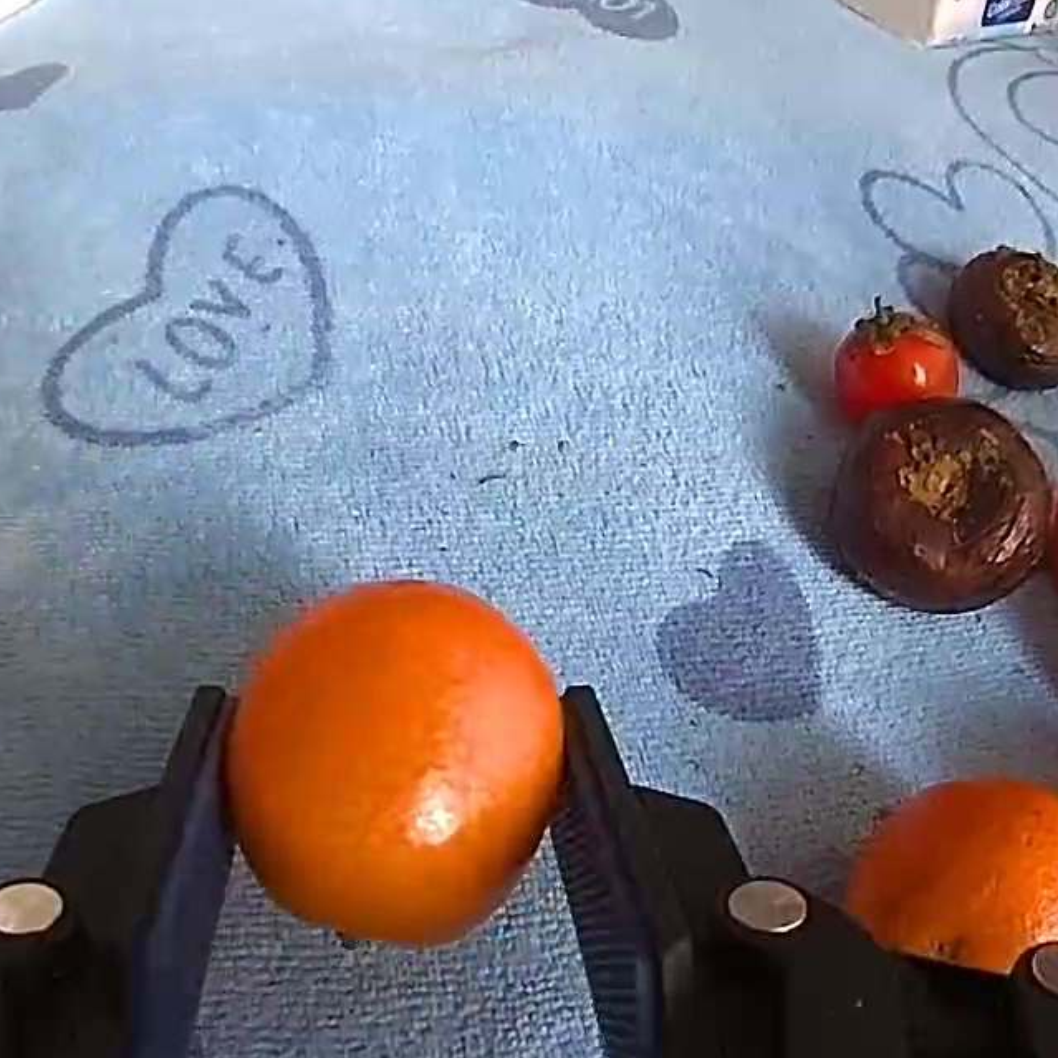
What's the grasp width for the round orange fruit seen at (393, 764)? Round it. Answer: 3 centimetres
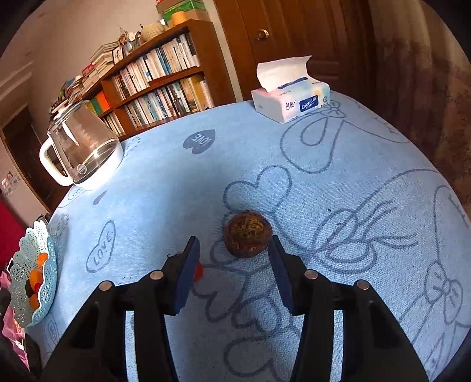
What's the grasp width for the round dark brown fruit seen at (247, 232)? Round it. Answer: 4 centimetres
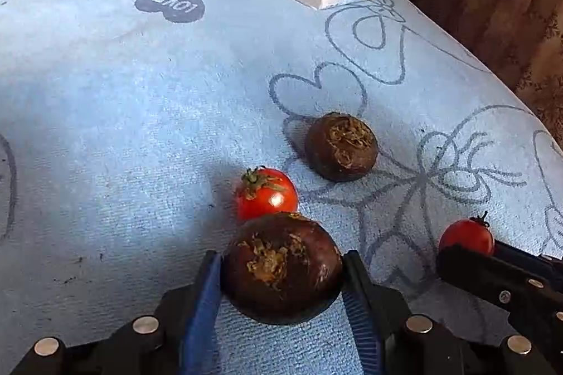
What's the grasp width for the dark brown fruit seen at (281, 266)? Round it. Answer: 4 centimetres
